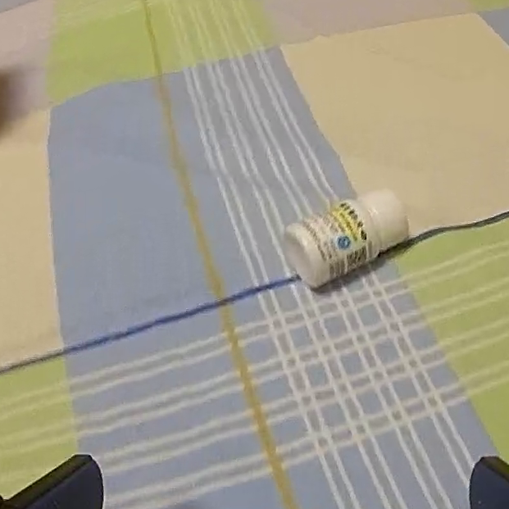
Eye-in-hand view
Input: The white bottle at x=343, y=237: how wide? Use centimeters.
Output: 2.6
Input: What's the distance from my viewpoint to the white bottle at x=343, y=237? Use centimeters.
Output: 23.9
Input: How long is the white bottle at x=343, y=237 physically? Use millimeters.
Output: 53
